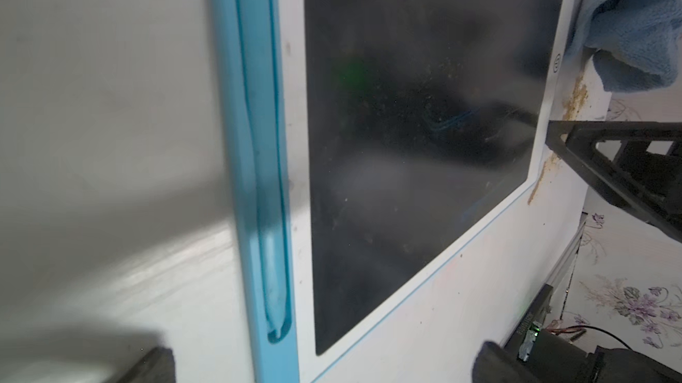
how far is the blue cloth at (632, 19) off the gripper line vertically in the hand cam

2.4 in up relative to the gripper axis.

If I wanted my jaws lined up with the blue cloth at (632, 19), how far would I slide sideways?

Roughly 9.7 in right.

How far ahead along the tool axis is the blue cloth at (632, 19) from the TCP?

Estimated 9.2 in.

